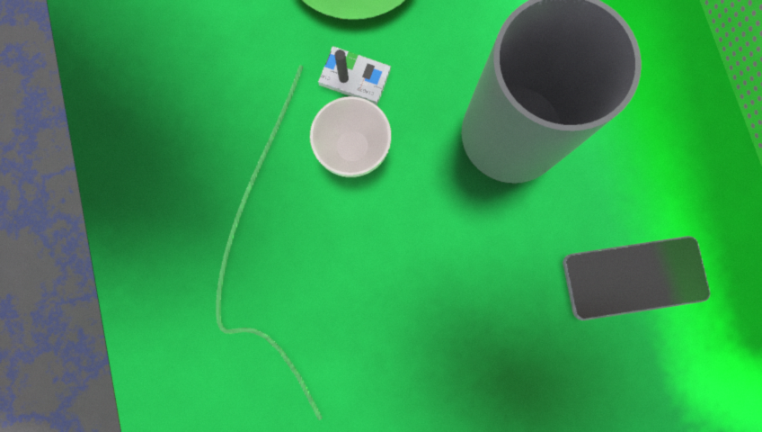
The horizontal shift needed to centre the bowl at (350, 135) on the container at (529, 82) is 18.7cm.
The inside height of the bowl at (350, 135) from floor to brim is 4.1cm.
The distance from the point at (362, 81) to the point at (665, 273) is 40.3cm.
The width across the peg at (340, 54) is 1.2cm.
